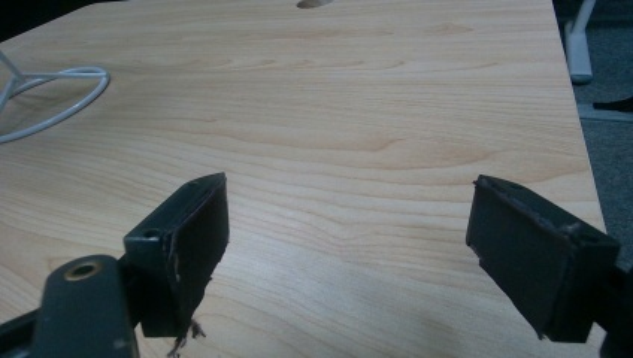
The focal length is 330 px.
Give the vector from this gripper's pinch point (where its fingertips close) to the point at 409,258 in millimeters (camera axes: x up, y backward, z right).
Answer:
(-27, -23, 30)

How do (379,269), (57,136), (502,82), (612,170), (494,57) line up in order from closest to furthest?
(379,269) < (502,82) < (494,57) < (57,136) < (612,170)

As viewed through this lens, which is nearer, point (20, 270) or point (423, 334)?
point (423, 334)

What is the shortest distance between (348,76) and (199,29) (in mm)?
262

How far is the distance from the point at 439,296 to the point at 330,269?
0.144ft

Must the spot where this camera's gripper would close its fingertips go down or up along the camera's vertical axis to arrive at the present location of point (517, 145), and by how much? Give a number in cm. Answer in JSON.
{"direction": "up", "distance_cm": 2.4}

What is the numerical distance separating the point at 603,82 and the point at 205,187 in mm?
1547

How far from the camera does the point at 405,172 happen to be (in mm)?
171

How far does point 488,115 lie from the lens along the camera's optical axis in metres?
0.192

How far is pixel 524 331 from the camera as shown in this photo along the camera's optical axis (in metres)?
0.108

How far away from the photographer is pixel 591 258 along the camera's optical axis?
6.1cm

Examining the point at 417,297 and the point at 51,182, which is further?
the point at 51,182

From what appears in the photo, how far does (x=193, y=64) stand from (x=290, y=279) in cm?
27.5

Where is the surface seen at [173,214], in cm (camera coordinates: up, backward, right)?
(-0.8, -7.2, -3.2)

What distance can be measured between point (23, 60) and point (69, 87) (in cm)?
19.2

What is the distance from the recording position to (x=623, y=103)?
1019mm

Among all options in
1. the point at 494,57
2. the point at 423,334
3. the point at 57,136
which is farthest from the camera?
the point at 57,136

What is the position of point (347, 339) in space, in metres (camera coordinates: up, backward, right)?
(-0.058, -0.116, 0.011)

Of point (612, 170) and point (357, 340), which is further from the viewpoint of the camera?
point (612, 170)

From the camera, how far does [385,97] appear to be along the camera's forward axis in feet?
0.739

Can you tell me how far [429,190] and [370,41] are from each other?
0.190 meters

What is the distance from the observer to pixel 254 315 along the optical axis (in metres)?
0.129

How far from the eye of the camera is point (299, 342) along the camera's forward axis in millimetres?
118

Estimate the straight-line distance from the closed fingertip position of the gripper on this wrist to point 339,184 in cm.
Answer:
6.1

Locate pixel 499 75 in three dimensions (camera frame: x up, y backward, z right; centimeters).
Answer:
(7.1, -22.1, 12.6)

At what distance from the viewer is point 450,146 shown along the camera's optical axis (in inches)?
7.03

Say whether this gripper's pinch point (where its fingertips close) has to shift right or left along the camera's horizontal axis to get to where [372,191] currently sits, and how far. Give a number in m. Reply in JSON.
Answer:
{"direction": "right", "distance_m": 0.020}
